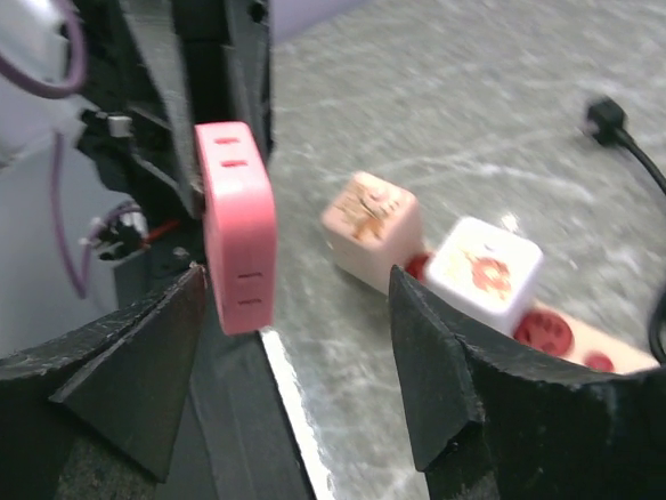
remaining TCP advance to the plug seen at <606, 118>, in centimetres? Reply in plain English.
=> Projected onto the approach axis, the distance from the fingertips to the plug seen at <606, 118> comes to 24.5 centimeters.
remaining TCP advance to the red socket seen at <543, 331>, in centimetres? Reply in plain English.
=> Projected onto the approach axis, the distance from the fingertips to the red socket seen at <543, 331> comes to 5.6 centimeters.
Left or right: which way must the jaws travel to line up with the red socket seen at <543, 331>? Reply in plain English.
=> To line up with the red socket seen at <543, 331>, the gripper must shift right.
